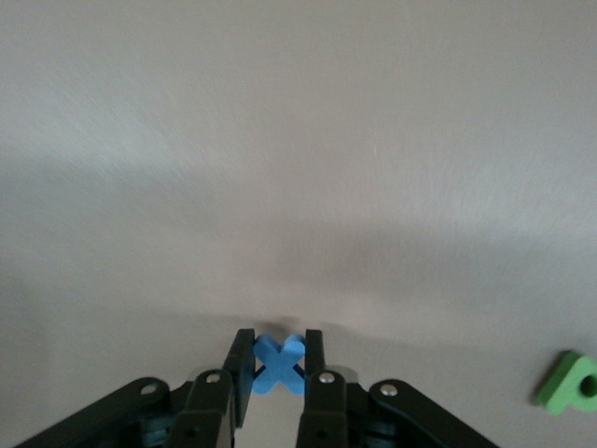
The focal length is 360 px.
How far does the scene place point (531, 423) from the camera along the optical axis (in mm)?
179

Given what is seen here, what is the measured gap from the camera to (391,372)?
0.18 m

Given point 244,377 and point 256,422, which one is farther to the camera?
point 256,422

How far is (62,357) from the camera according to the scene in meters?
0.17

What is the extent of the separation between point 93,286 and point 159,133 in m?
0.08

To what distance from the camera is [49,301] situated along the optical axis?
17.0cm

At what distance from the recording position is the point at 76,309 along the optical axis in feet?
0.56

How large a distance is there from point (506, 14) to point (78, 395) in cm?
27.0

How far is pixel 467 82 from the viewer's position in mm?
166

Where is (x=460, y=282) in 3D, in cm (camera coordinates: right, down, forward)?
(7.6, 2.6, 17.3)

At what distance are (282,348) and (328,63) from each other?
0.13 m

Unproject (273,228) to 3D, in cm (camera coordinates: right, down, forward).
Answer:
(-1.3, 0.0, 17.0)

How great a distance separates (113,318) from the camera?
171 millimetres

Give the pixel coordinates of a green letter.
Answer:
(569, 382)

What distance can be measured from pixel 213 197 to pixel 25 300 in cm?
10.2

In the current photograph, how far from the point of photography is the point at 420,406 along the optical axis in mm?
103

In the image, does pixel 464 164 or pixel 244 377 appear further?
pixel 464 164
